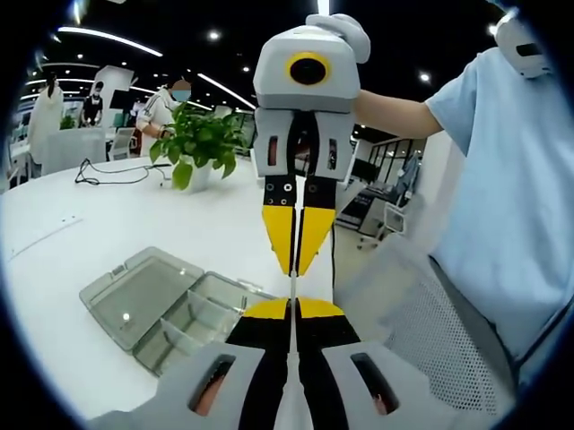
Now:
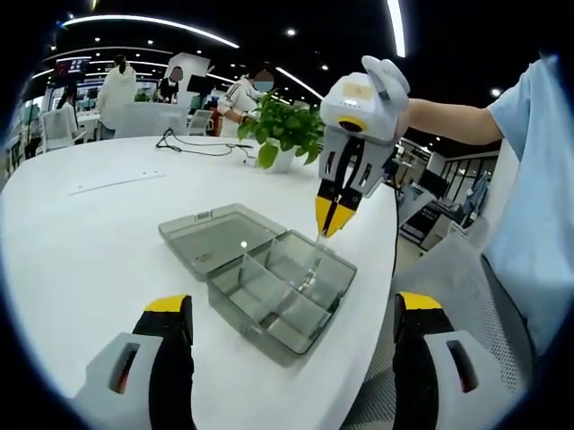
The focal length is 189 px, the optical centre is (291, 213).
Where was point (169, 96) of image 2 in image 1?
[92, 115]
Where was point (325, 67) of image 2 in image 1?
[246, 69]
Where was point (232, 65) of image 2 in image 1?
[155, 75]
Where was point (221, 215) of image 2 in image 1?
[136, 264]
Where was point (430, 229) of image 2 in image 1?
[366, 214]
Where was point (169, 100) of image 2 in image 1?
[91, 121]
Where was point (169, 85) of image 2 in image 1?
[93, 103]
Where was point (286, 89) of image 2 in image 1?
[208, 95]
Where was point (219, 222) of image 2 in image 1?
[136, 272]
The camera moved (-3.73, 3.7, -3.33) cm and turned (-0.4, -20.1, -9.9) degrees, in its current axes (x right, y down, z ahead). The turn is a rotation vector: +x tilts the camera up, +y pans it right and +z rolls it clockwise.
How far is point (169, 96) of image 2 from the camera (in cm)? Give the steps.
In image 1: (92, 115)
Lens distortion: too large to triangulate
Depth: about 252.4 cm
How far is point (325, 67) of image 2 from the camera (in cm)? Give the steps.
In image 1: (246, 69)
Lens distortion: too large to triangulate
Depth: about 360.4 cm
